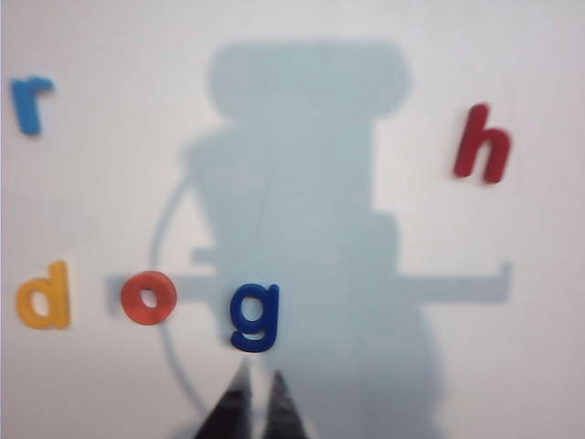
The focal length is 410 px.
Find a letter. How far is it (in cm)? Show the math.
Position in the image: (53, 287)
Opposite edges: (16, 294), (68, 294)
Size in the image = 68 - 16 = 52 px
Actual size ≈ 2.5 cm
Depth = focal length × actual size / size in the image = 410 × 2.5 / 52 = 19.7 cm
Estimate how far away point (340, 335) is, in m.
0.199
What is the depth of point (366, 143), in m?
0.184
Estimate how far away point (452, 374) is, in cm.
20.2
